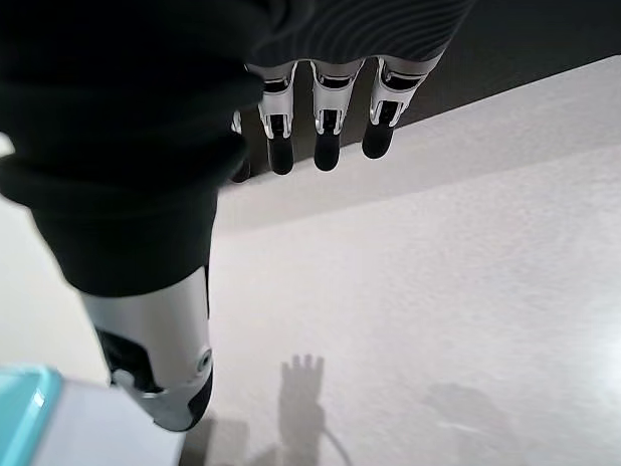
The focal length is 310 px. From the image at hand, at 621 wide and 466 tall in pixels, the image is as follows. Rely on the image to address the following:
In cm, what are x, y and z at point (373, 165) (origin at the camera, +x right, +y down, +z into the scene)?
(19.1, -20.6, 95.3)

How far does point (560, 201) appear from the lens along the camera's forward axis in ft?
2.116

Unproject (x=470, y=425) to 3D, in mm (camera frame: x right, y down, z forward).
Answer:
(286, 345, 555)

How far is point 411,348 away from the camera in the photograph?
26.10 inches

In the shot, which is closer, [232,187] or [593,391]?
[593,391]

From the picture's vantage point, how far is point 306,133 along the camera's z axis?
1190 mm

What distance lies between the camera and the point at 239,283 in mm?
1008

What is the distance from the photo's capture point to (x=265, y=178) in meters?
1.204

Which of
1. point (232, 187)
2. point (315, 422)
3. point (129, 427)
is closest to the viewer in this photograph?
point (129, 427)

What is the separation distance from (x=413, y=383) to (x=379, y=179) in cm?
54.4

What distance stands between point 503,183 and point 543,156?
98mm

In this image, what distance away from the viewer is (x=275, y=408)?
740 millimetres

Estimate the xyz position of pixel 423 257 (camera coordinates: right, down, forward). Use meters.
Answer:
(0.268, 0.060, 0.740)

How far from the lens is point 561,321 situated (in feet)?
1.828

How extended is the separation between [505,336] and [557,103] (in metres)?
0.566

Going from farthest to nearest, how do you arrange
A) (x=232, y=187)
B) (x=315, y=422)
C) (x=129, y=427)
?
(x=232, y=187), (x=315, y=422), (x=129, y=427)

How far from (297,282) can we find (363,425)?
388 millimetres

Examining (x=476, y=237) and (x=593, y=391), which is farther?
(x=476, y=237)

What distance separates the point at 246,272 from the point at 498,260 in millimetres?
709

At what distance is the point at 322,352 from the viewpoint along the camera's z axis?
75.8 cm

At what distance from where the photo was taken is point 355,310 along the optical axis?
0.767 meters

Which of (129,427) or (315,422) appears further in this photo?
(315,422)

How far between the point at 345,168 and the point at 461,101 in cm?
38.5
